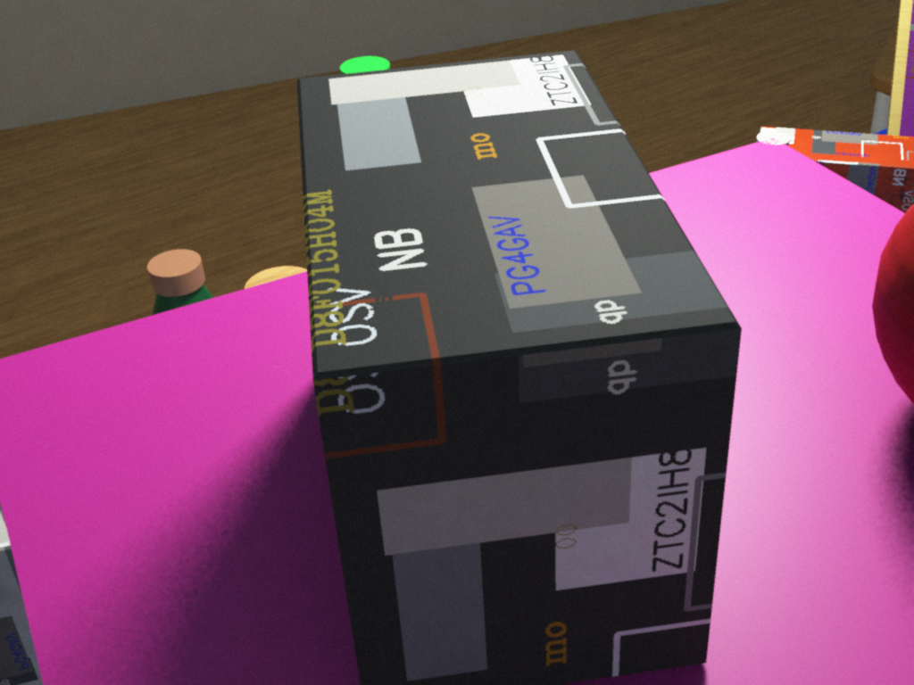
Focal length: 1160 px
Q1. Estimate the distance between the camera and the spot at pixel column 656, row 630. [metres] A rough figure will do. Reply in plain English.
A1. The spot at pixel column 656, row 630 sits about 0.2 m away.

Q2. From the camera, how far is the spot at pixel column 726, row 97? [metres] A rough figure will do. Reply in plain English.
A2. That's 2.9 m.

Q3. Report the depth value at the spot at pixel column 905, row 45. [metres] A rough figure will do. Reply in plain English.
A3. About 1.0 m.

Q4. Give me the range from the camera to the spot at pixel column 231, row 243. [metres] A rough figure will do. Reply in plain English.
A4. Somewhere near 2.4 m.

